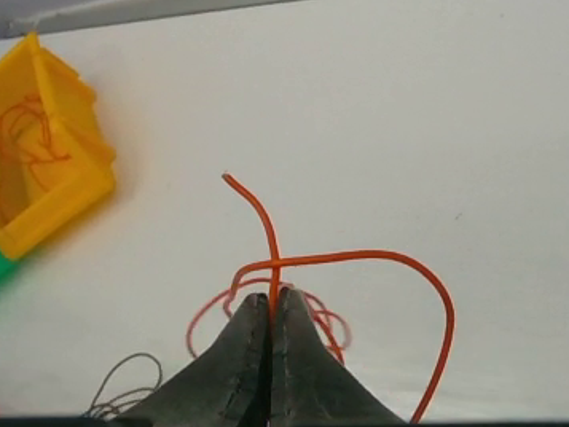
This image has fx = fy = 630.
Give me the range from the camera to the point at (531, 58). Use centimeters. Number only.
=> 42.5
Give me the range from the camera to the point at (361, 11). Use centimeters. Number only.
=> 51.8
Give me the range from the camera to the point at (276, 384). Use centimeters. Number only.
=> 9.0
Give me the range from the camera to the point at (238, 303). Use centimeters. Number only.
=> 46.0
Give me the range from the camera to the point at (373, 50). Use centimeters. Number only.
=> 49.5
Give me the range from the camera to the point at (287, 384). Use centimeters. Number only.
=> 8.9
